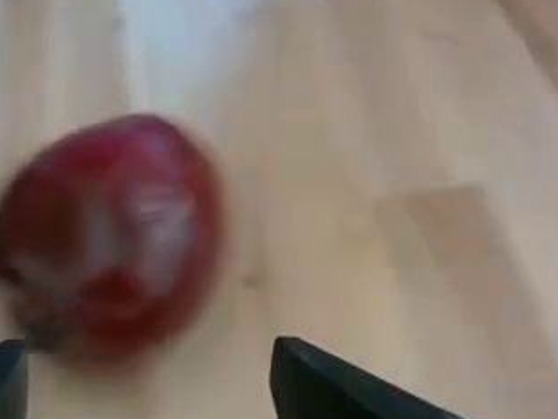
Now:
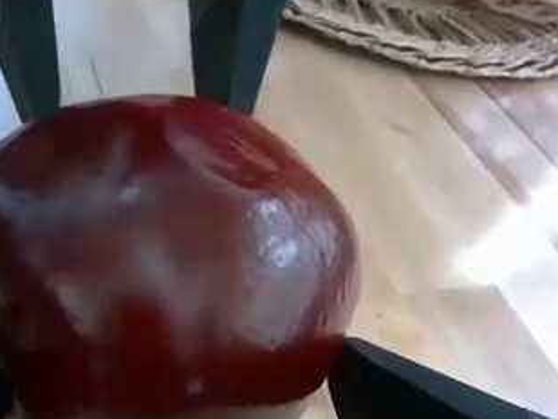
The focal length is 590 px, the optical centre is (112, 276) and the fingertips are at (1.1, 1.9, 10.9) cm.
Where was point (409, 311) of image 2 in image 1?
[370, 215]
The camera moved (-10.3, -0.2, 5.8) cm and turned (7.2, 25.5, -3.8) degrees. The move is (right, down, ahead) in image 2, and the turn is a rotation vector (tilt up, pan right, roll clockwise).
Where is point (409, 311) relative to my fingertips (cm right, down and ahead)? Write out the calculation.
In image 1: (370, 215)
Lens distortion: small
Corrected for the turn = (370, 215) rotated by (-7.2, -25.5, 3.8) degrees = (93, 300)
Shift in x = 93 - 409 = -316 px
Pixels from centre = 93 - 112 = -19 px
Depth = (focal length × move right - pixels from centre × move ahead) / shift = (590 × (-10.3) - (-19) × 5.8) / (-316) = (-6077 - (-110.2)) / (-316) = -5966.8 / (-316) = 18.9 cm
Right of the camera = (x - centre x) × depth / focal length = (409 - 112) × 18.9 / 590 = 9.5 cm
Down from the camera = (y - centre y) × depth / focal length = (311 - 276) × 18.9 / 590 = 1.1 cm
From the fingertips = (right, down, depth) - fingertips = (9.5, 1.1, 18.9) - (1.1, 1.9, 10.9) = (8.4, -0.8, 8.0) cm
Between the fingers? no
